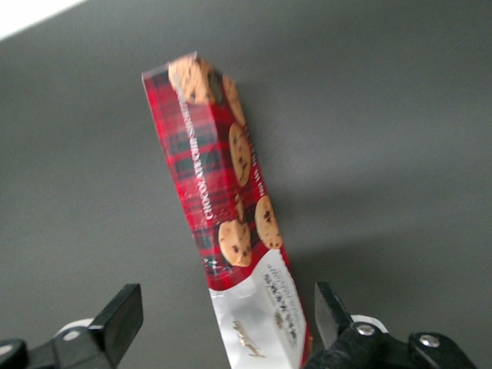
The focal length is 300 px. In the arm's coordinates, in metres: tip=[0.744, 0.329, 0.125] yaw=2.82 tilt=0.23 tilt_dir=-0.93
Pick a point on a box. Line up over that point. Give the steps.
Box: pixel (224, 200)
Going straight down, the gripper lands at: (233, 274)
Error right in the picture ≈ -0.004 m
Error up in the picture ≈ 0.045 m
Picture right, in the arm's axes = (cos(yaw), sin(yaw)) = (cos(2.82), sin(2.82)) = (-0.949, 0.316)
Picture up, in the arm's axes = (-sin(yaw), cos(yaw)) = (-0.316, -0.949)
Move = error right * picture right + error up * picture up = -0.004 * (-0.949, 0.316) + 0.045 * (-0.316, -0.949) = (-0.010, -0.044) m
Target = tip + move = (0.744, 0.329) + (-0.010, -0.044) = (0.734, 0.285) m
Distance to move = sqrt((-0.010)^2 + (-0.044)^2) = 0.045 m
Lined up to begin with (within 0.02 m)? 0.045 >= 0.02, so no
